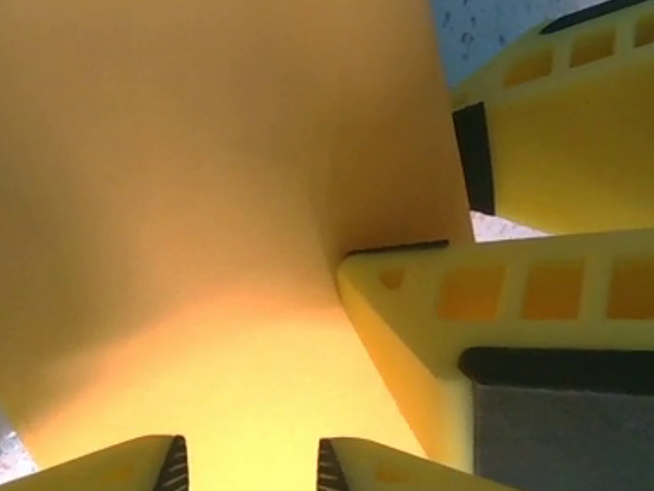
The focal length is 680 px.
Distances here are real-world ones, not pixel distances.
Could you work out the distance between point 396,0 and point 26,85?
roughly 6.3 centimeters
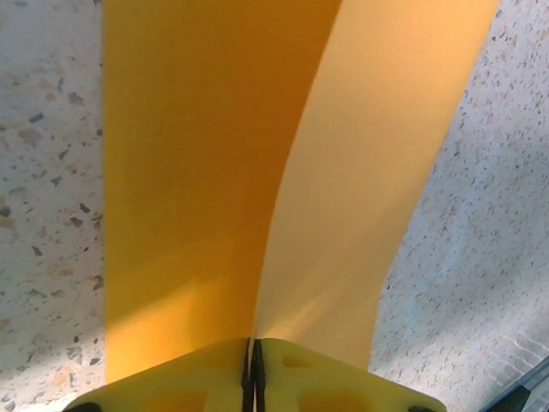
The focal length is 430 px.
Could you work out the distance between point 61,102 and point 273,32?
roughly 4.8 centimeters
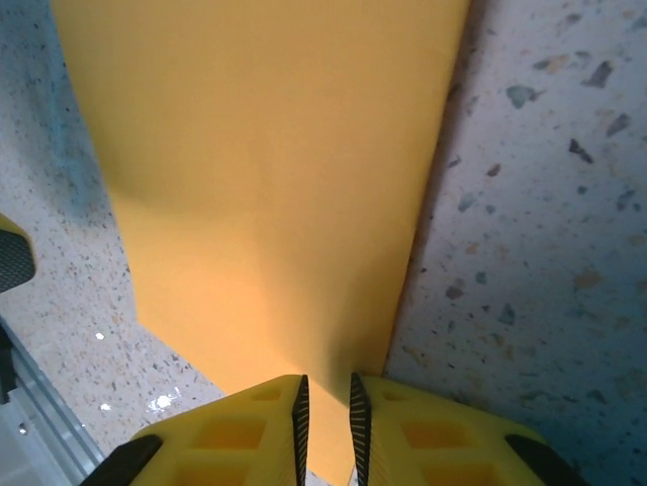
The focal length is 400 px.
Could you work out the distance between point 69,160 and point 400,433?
roughly 16.4 centimeters
